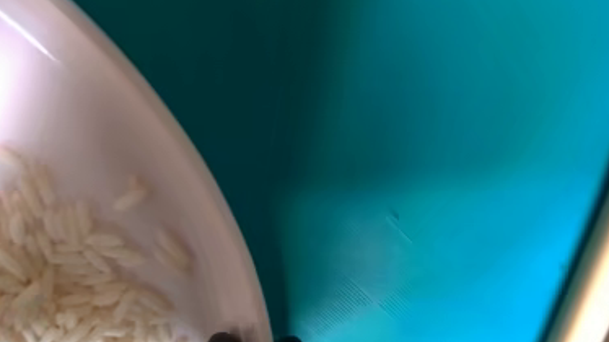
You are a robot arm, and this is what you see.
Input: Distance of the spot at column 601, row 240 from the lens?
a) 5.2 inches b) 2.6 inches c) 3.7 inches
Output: c
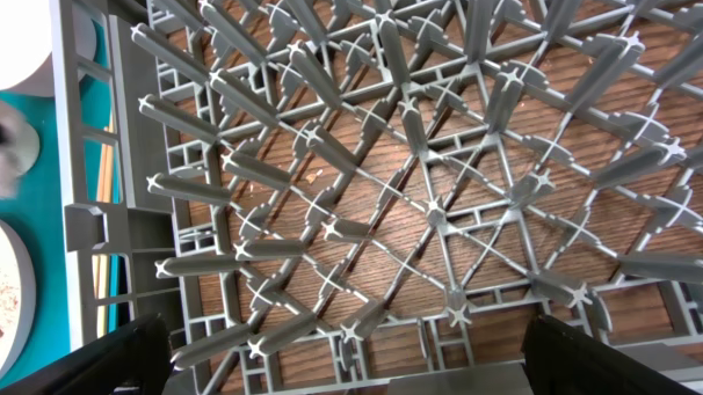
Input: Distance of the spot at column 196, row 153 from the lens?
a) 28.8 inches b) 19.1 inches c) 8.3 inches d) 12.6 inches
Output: d
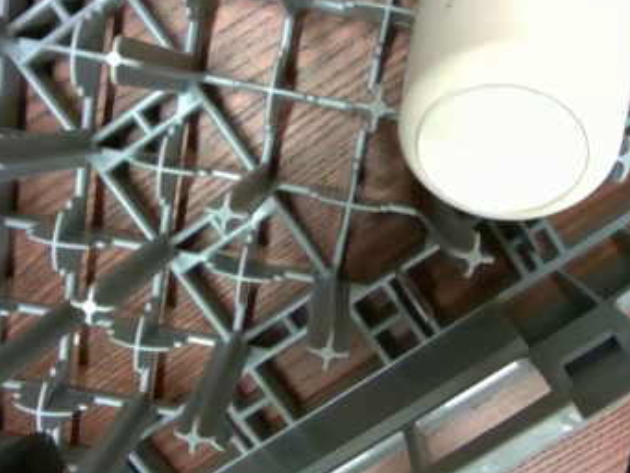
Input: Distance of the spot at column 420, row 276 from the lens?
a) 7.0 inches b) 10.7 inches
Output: b
